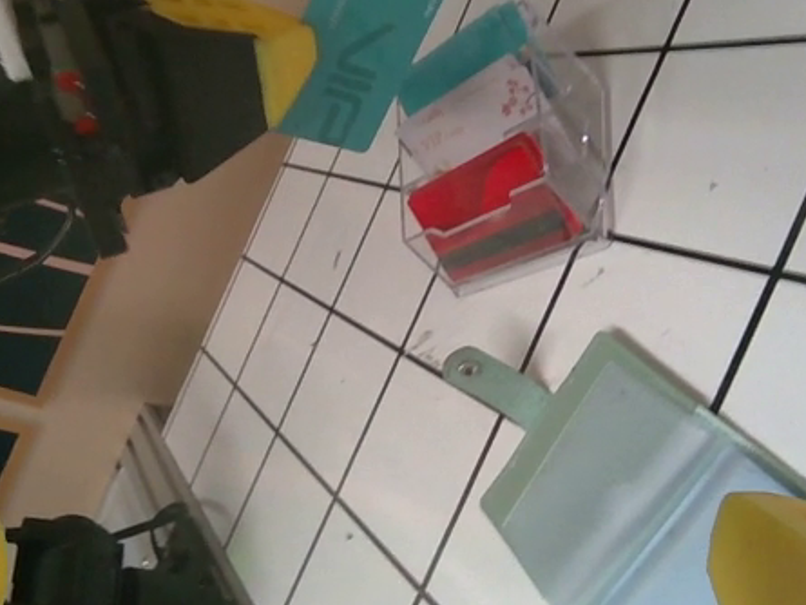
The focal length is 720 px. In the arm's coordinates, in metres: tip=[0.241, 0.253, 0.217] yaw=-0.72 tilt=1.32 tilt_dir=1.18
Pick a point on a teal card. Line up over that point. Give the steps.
Teal card: pixel (372, 26)
Where the gripper would land: right of the picture
Error right in the picture ≈ -0.038 m
Error up in the picture ≈ 0.214 m
Picture right, in the arm's axes = (cos(yaw), sin(yaw)) = (cos(-0.72), sin(-0.72)) = (0.752, -0.659)
Picture up, in the arm's axes = (-sin(yaw), cos(yaw)) = (0.659, 0.752)
Move = error right · picture right + error up · picture up = -0.038 · (0.752, -0.659) + 0.214 · (0.659, 0.752) = (0.112, 0.186) m
Target = tip + move = (0.241, 0.253) + (0.112, 0.186) = (0.353, 0.439) m
Distance to move = √(0.112² + 0.186²) = 0.217 m
Lined up already (within 0.02 m)? 0.217 ≥ 0.02, so no
